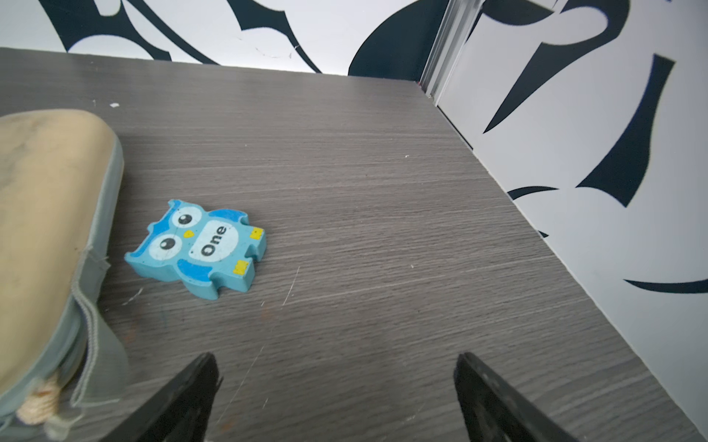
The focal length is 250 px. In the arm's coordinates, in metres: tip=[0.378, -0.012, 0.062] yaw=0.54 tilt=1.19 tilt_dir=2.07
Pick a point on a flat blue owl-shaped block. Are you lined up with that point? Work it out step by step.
Flat blue owl-shaped block: pixel (198, 248)
Spot straight below the gripper: (324, 391)
Offset right in the picture: about -0.081 m
Offset up in the picture: about 0.065 m
Picture right, in the arm's axes = (cos(yaw), sin(yaw)) = (cos(0.54), sin(0.54)) = (0.858, 0.514)
Picture up, in the arm's axes = (-sin(yaw), cos(yaw)) = (-0.514, 0.858)
Move = offset right * picture right + offset up * picture up = -0.081 * (0.858, 0.514) + 0.065 * (-0.514, 0.858) = (-0.103, 0.014) m
Goal = tip + move = (0.378, -0.012) + (-0.103, 0.014) = (0.275, 0.002) m
Length of the move = sqrt((-0.103)^2 + 0.014^2) = 0.104 m
Lined up (within 0.02 m)? 0.104 >= 0.02, so no
